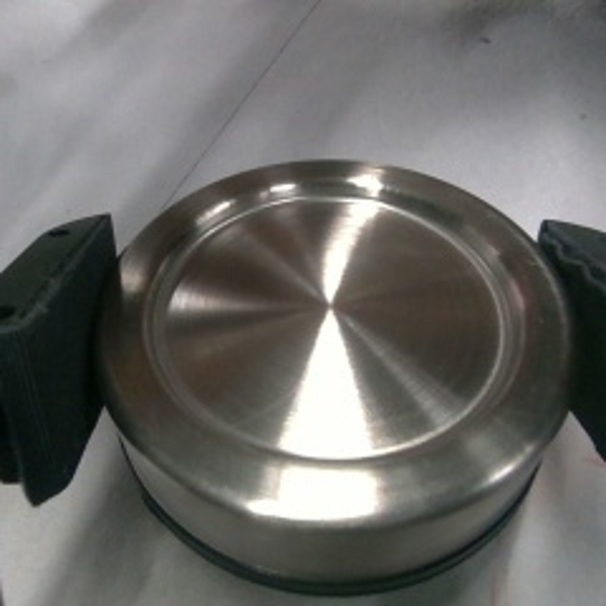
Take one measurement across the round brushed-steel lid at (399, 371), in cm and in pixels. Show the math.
Real size ≈ 6.4 cm
Opposite edges: (102, 371), (566, 371)
Size in pixels = 566 - 102 = 464 px
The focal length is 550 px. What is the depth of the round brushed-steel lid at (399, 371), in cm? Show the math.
Depth = focal length × real size / size in pixels = 550 × 6.4 / 464 = 7.6 cm
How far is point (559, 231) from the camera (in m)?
0.092
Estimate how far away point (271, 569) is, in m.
0.076
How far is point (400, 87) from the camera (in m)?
0.142
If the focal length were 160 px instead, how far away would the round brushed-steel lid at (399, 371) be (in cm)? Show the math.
Depth = focal length × real size / size in pixels = 160 × 6.4 / 464 = 2.2 cm
